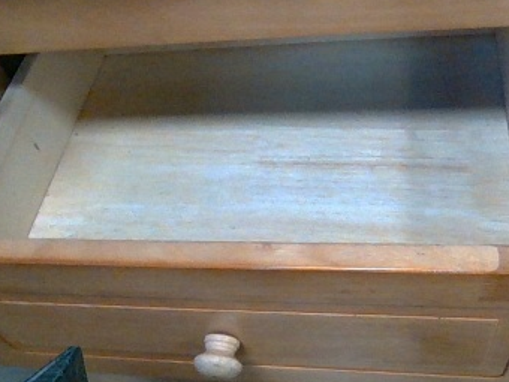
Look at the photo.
- Determine whether the drawer at (241,258) is within 90 millimetres of the end-effector fingertips.
= No
